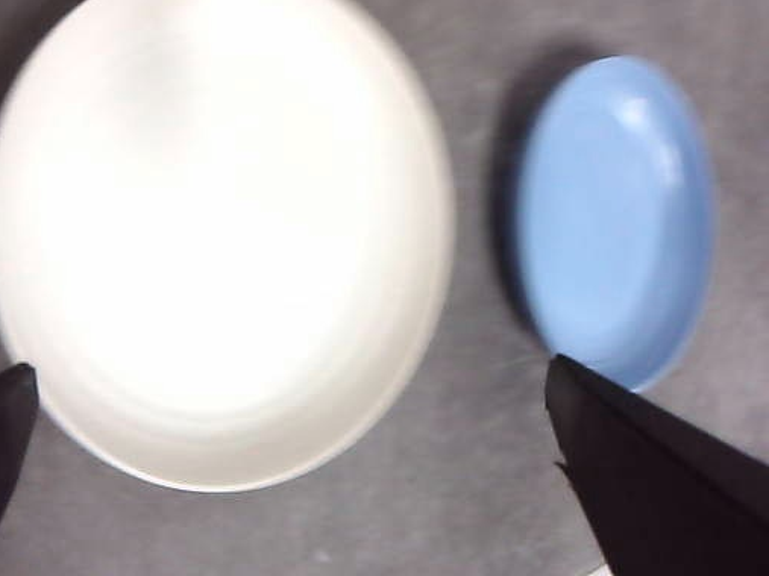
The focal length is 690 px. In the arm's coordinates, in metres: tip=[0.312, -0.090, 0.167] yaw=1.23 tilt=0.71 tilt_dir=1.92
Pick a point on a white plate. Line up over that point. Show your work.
White plate: at (217, 212)
Going straight down, the gripper lands at: (75, 322)
Error right in the image ~ 0.058 m
Error up in the image ~ 0.040 m
Image right, in the arm's axes = (cos(yaw), sin(yaw)) = (cos(1.23), sin(1.23)) = (0.334, 0.942)
Image up, in the arm's axes = (-sin(yaw), cos(yaw)) = (-0.942, 0.334)
Move = error right * image right + error up * image up = 0.058 * (0.334, 0.942) + 0.040 * (-0.942, 0.334) = (-0.018, 0.068) m
Target = tip + move = (0.312, -0.090) + (-0.018, 0.068) = (0.294, -0.022) m
Distance to move = sqrt((-0.018)**2 + 0.068**2) = 0.070 m
Lined up to begin with (within 0.02 m)? 0.070 >= 0.02, so no
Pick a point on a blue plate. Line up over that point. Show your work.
Blue plate: at (615, 208)
Going straight down, the gripper lands at: (75, 322)
Error right in the image ~ 0.334 m
Error up in the image ~ 0.053 m
Image right, in the arm's axes = (cos(yaw), sin(yaw)) = (cos(1.23), sin(1.23)) = (0.334, 0.942)
Image up, in the arm's axes = (-sin(yaw), cos(yaw)) = (-0.942, 0.334)
Move = error right * image right + error up * image up = 0.334 * (0.334, 0.942) + 0.053 * (-0.942, 0.334) = (0.062, 0.332) m
Target = tip + move = (0.312, -0.090) + (0.062, 0.332) = (0.374, 0.242) m
Distance to move = sqrt(0.062**2 + 0.332**2) = 0.338 m
Lined up to begin with (within 0.02 m)? 0.338 >= 0.02, so no
